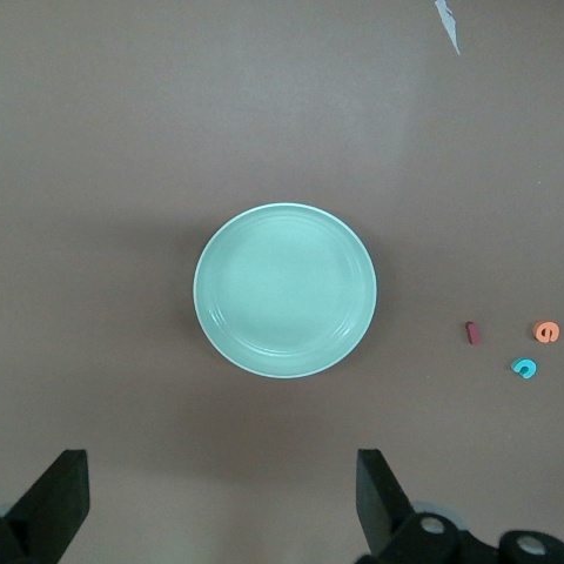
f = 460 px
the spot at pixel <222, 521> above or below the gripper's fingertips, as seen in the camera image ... below
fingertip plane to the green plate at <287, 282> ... 350 millimetres
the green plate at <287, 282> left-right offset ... right: 48 millimetres
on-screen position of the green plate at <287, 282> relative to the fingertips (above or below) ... above
